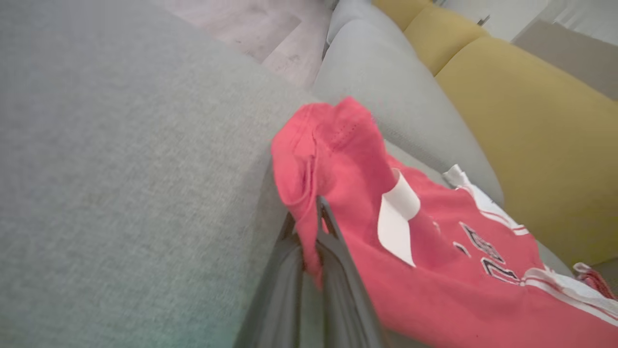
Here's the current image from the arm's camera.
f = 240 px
Query: Figure out the depth difference between the surface at (343, 50) and the closer surface at (540, 234)
Result: around 20.4 centimetres
Query: How long would a straight line from the surface at (343, 50) to the surface at (226, 164) be?
Result: around 79.8 centimetres
Query: Is it the surface at (75, 163) or the surface at (443, 30) that's farther from the camera?
Result: the surface at (443, 30)
Query: Which sits closer to the camera, the surface at (226, 164) or the surface at (119, 296), in this frame?
Result: the surface at (119, 296)
Query: How far is the surface at (512, 159) from me, looking through this camera?
Result: around 71.6 centimetres
